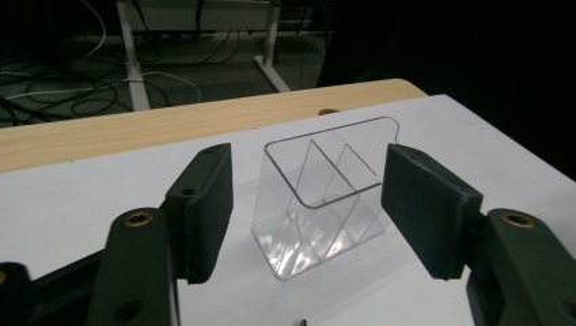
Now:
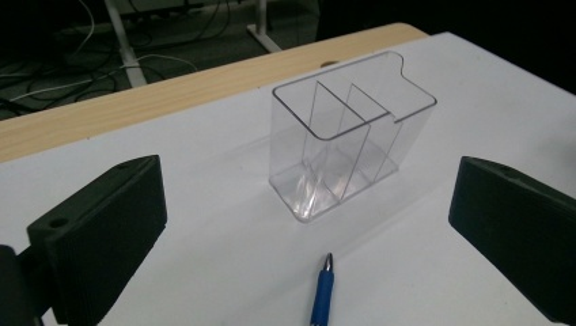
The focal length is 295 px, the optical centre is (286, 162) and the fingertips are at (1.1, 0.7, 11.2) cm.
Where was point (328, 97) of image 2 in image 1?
[319, 157]
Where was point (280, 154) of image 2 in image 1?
[267, 202]
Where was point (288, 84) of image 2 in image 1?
[281, 141]
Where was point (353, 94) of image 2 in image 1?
[346, 155]
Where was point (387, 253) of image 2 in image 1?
[364, 325]
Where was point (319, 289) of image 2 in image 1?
out of view
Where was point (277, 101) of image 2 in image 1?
[268, 158]
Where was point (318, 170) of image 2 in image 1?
[303, 225]
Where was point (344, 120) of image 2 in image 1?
[332, 184]
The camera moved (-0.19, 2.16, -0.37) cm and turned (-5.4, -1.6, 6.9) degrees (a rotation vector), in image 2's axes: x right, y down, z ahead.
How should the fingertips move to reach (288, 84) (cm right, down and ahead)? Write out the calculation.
Match in image 1: (281, 141)
Lens distortion: small
With the camera's turn undone = (281, 141) rotated by (5.4, 1.6, -6.9) degrees = (285, 113)
Shift in y = 113 − 84 = 29 px
Pixels from centre = 113 − 162 = -49 px
Depth = (focal length × move down − pixels from centre × move ahead) ÷ shift = (295 × 2.16 − (-49) × (-0.37)) ÷ 29 = (637.2 − 18.13) ÷ 29 = 619.07 ÷ 29 = 21.3 cm
Right of the camera = (x − centre x) × depth ÷ focal length = (288 − 286) × 21.3 ÷ 295 = 0.1 cm
Down from the camera = (y − centre y) × depth ÷ focal length = (84 − 162) × 21.3 ÷ 295 = -5.6 cm
Offset = (right, down, depth) − fingertips = (0.1, -5.6, 21.3) − (1.1, 0.7, 11.2) = (-1.0, -6.3, 10.1) cm
Between the fingers? no
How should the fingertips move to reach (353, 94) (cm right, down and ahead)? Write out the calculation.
Match in image 1: (346, 155)
Lens distortion: small
With the camera's turn undone = (346, 155) rotated by (5.4, 1.6, -6.9) degrees = (352, 119)
Shift in y = 119 − 94 = 25 px
Pixels from centre = 119 − 162 = -43 px
Depth = (focal length × move down − pixels from centre × move ahead) ÷ shift = (295 × 2.16 − (-43) × (-0.37)) ÷ 25 = (637.2 − 15.91) ÷ 25 = 621.29 ÷ 25 = 24.9 cm
Right of the camera = (x − centre x) × depth ÷ focal length = (353 − 286) × 24.9 ÷ 295 = 5.7 cm
Down from the camera = (y − centre y) × depth ÷ focal length = (94 − 162) × 24.9 ÷ 295 = -5.7 cm
Offset = (right, down, depth) − fingertips = (5.7, -5.7, 24.9) − (1.1, 0.7, 11.2) = (4.6, -6.4, 13.7) cm
Between the fingers? no
